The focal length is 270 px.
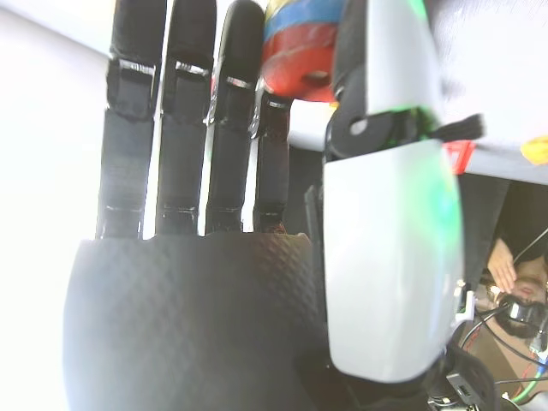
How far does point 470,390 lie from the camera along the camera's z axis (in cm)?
30.8

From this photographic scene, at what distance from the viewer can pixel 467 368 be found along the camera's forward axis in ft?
1.047

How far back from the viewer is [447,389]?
0.322 meters
